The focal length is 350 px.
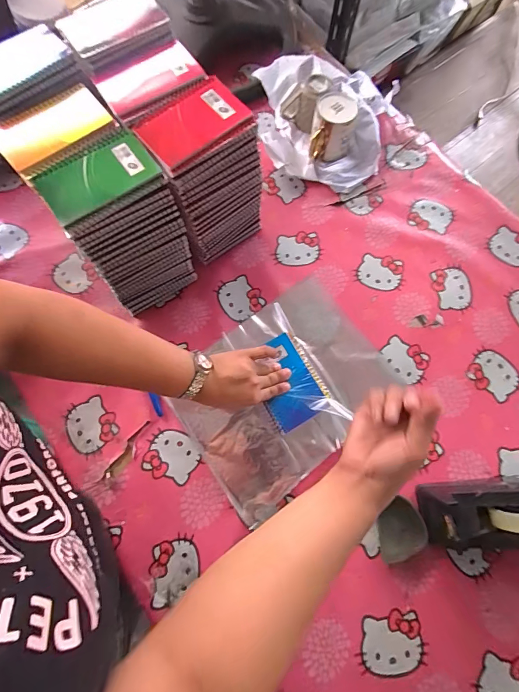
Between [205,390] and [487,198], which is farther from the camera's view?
[487,198]

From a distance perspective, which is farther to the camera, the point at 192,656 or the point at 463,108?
the point at 463,108

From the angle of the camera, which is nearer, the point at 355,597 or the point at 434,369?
the point at 355,597

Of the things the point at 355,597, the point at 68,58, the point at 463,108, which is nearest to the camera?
the point at 68,58

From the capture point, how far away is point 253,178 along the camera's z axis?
0.512 meters

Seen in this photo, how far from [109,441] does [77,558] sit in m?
0.341

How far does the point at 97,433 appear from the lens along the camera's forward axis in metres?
0.586

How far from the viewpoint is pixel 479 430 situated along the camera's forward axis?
57.6 centimetres

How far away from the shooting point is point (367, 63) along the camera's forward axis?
2.728 ft

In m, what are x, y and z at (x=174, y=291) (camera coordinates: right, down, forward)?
(-0.150, -0.100, 0.627)

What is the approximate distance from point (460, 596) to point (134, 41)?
88.4 cm

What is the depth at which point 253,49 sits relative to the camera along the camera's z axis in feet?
2.429

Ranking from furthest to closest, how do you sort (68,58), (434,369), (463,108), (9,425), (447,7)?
(463,108)
(447,7)
(434,369)
(68,58)
(9,425)

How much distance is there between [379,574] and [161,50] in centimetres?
81.0

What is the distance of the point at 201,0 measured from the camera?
2.192ft

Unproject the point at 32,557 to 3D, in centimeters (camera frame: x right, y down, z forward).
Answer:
(-13.9, 12.8, 23.9)

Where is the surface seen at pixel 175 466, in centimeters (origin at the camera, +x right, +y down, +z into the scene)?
(-12.8, 18.1, 57.4)

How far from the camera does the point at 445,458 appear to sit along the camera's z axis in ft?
1.865

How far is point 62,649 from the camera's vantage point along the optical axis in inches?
8.59

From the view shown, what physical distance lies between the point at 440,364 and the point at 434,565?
11.50 inches

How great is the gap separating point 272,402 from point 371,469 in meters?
0.196

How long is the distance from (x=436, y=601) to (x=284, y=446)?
291 millimetres

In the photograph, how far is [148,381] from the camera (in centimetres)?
41.9
